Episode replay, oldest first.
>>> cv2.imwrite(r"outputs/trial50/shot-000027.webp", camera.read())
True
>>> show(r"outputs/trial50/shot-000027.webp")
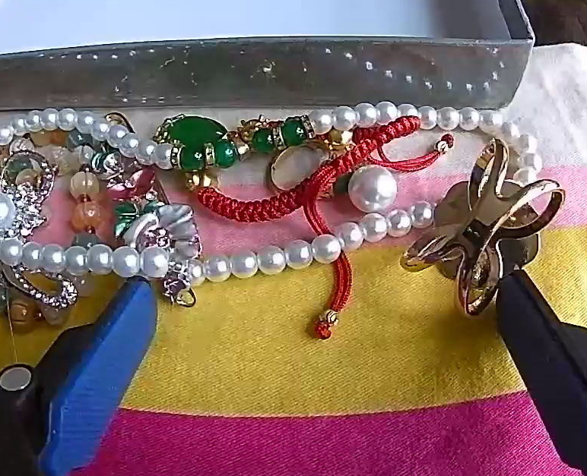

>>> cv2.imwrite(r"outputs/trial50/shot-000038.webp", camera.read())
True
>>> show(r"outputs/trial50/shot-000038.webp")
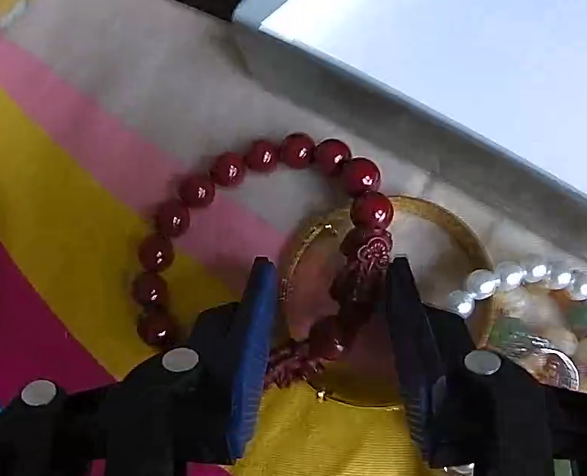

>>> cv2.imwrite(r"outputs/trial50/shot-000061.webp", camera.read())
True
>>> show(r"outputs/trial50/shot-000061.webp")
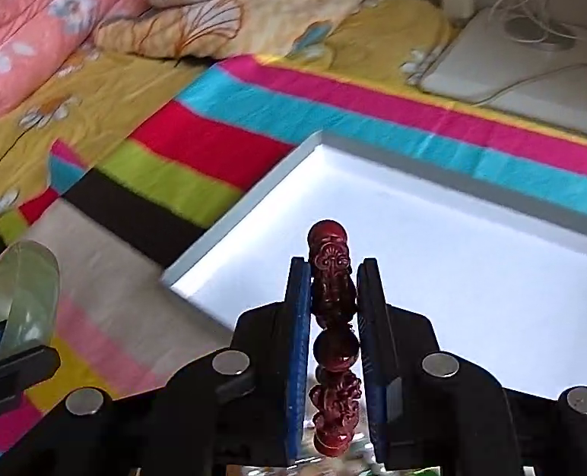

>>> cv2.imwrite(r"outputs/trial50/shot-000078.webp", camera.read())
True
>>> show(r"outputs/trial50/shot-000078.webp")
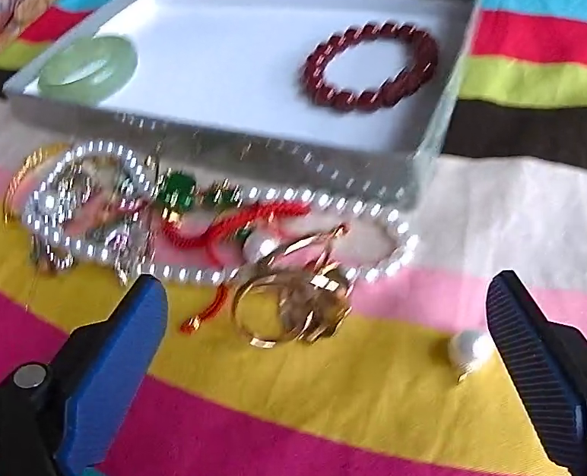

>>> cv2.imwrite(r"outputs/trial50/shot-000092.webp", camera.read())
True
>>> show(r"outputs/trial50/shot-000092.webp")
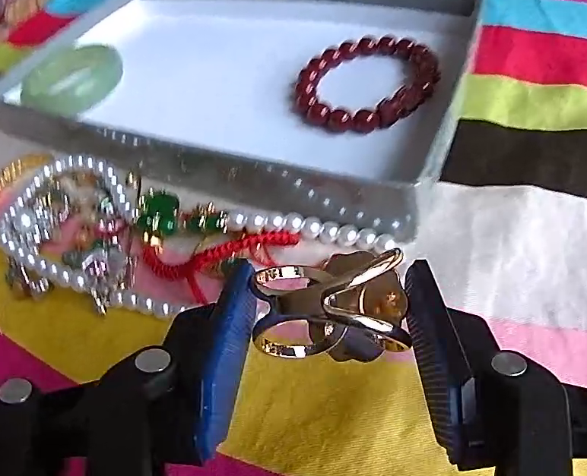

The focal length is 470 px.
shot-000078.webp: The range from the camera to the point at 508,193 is 179 millimeters.
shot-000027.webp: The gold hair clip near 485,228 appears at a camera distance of 112 millimeters.
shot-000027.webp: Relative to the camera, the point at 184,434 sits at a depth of 108 millimeters.
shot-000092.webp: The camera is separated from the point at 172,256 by 189 millimeters.
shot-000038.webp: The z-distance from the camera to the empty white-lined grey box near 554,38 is 149 millimeters.
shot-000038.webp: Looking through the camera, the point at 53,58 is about 194 millimeters away.
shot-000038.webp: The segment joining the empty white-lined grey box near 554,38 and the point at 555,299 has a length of 104 millimeters.
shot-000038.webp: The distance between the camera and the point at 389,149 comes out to 143 millimeters.
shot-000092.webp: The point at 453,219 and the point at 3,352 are 196 millimeters apart.
